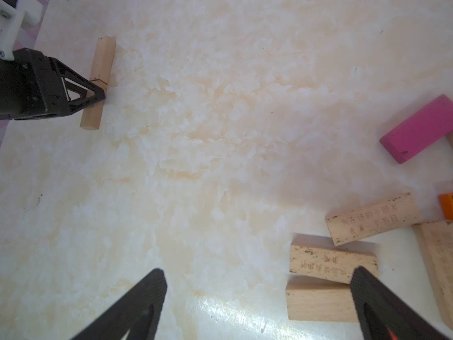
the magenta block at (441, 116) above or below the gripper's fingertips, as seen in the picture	above
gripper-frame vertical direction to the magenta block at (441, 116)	up
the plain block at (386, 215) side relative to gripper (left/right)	right
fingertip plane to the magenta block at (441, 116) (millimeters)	110
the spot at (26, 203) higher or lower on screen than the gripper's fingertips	higher
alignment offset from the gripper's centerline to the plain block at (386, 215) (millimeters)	right by 115, down by 21
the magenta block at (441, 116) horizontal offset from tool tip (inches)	right by 6.5
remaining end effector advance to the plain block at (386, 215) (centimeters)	7.3
